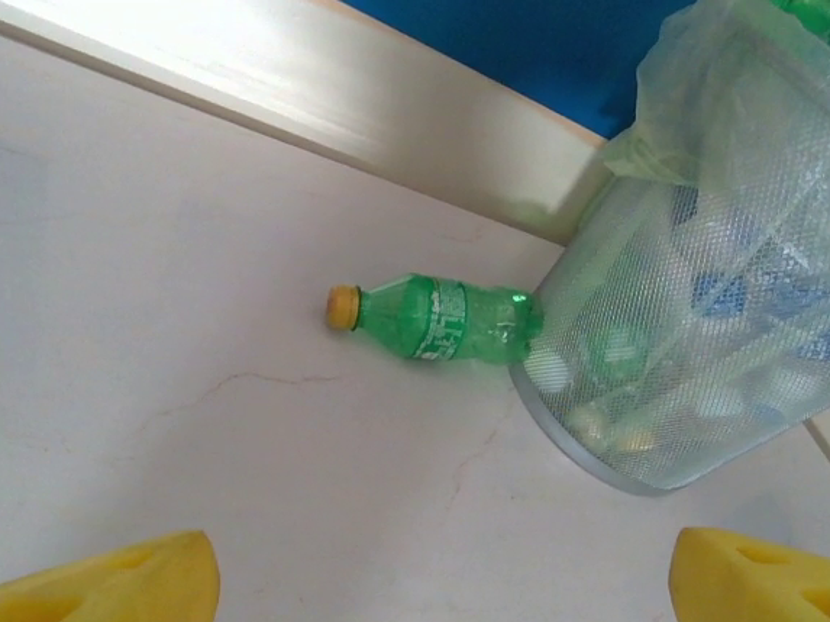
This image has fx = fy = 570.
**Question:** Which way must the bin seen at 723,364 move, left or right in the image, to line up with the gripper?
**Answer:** left

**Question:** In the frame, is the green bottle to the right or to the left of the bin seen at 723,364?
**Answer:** left

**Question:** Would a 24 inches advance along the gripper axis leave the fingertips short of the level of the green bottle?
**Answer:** nope

